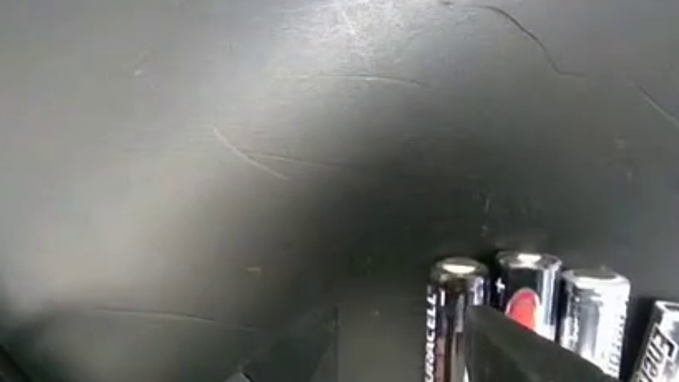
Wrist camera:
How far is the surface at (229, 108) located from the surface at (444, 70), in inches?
1.9 in
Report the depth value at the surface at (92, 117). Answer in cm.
12.6 cm
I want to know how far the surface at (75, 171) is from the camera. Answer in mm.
128 mm
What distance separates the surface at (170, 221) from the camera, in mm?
127 mm
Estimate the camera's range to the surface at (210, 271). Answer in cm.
12.8 cm
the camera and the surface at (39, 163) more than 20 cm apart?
no
